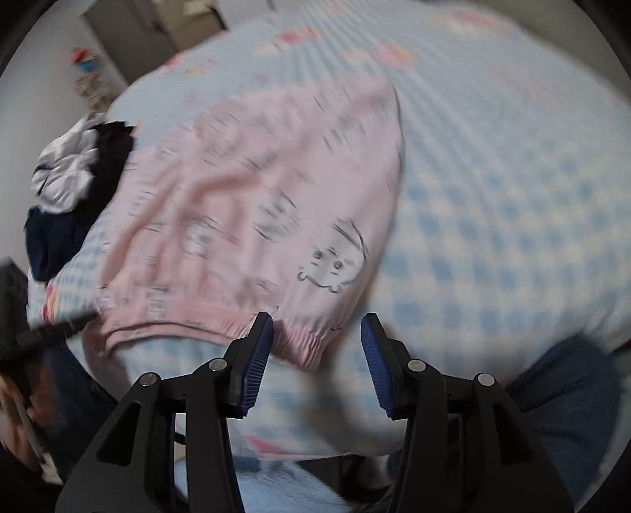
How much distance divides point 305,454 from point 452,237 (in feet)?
0.508

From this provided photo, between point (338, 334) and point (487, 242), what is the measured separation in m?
0.103

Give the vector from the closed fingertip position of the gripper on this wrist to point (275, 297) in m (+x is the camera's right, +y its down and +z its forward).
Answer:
(-0.024, -0.013, 0.016)

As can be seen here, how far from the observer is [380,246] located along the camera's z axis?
5.48 inches

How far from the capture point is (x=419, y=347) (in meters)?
0.112

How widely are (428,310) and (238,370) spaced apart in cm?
9.8

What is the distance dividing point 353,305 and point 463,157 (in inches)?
5.64

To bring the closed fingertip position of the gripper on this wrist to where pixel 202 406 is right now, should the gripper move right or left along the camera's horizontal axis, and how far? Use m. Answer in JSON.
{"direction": "left", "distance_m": 0.033}

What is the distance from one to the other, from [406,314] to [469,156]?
13.5 cm

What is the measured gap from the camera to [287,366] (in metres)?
0.128

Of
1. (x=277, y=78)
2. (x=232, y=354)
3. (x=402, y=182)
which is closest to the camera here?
(x=232, y=354)

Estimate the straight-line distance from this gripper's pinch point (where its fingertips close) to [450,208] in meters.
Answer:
0.113

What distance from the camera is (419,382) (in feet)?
0.208

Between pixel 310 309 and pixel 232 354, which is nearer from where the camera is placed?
pixel 232 354

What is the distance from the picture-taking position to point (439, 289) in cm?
12.0

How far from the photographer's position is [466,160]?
0.147m

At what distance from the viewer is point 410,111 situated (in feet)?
0.653

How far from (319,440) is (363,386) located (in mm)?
41

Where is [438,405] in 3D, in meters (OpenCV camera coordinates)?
(0.035, 0.041, 0.052)

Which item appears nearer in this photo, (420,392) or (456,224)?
(420,392)

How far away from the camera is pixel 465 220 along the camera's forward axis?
13.0cm

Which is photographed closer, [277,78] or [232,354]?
[232,354]

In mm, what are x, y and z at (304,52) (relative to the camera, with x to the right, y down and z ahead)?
(-18, -454, 386)

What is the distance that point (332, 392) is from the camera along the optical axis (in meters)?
0.117

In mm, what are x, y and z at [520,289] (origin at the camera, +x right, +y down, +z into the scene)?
(112, 16, 94)

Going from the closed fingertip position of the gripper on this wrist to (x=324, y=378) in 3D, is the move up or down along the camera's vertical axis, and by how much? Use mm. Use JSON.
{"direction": "down", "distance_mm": 28}

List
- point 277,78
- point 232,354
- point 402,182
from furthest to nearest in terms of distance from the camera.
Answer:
point 277,78 → point 402,182 → point 232,354
